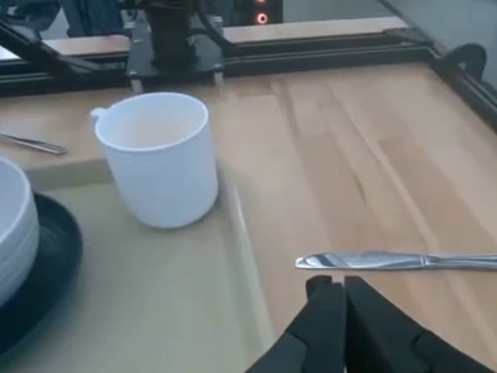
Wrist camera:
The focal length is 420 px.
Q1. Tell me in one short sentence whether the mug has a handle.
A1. Yes, the mug has a handle.

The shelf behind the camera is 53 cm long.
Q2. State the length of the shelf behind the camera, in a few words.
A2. 53 cm

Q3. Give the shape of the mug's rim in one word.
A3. Round

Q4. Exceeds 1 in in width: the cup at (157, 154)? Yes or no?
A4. yes

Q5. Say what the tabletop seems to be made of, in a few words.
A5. Light-coloured wood

